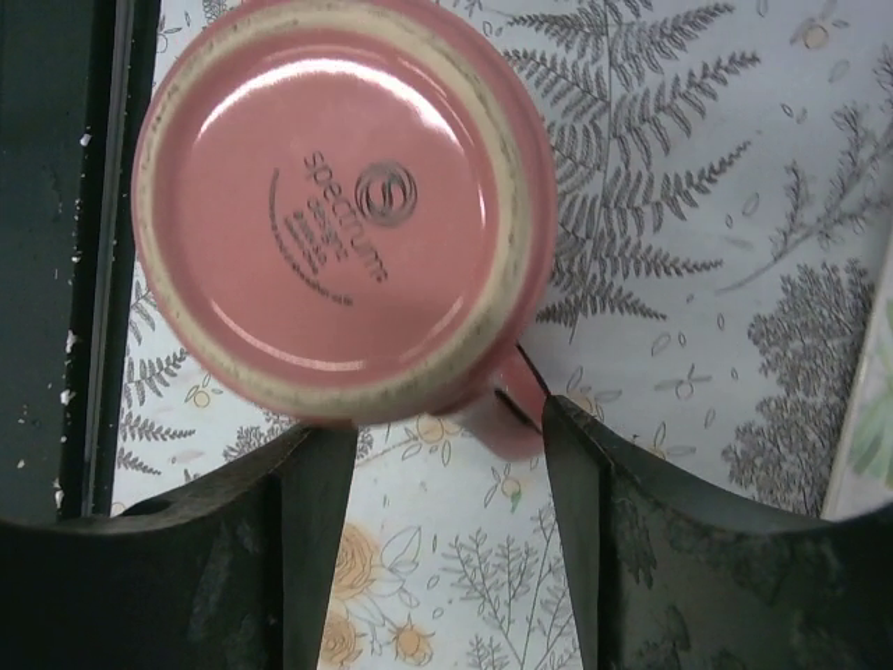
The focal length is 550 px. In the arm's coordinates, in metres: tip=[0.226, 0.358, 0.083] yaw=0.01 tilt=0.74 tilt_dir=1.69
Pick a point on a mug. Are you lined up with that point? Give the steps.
Mug: pixel (342, 210)
Where the gripper would land if it went straight down: (465, 364)
Error right in the image ~ -0.015 m
Error up in the image ~ 0.049 m
Image right, in the arm's axes = (cos(yaw), sin(yaw)) = (cos(0.01), sin(0.01)) = (1.000, 0.010)
Image up, in the arm's axes = (-sin(yaw), cos(yaw)) = (-0.010, 1.000)
Move = error right * image right + error up * image up = -0.015 * (1.000, 0.010) + 0.049 * (-0.010, 1.000) = (-0.015, 0.049) m
New position = tip + move = (0.226, 0.358) + (-0.015, 0.049) = (0.211, 0.407) m
Length of the move = sqrt((-0.015)**2 + 0.049**2) = 0.051 m
Lined up (within 0.02 m)? 0.051 >= 0.02, so no
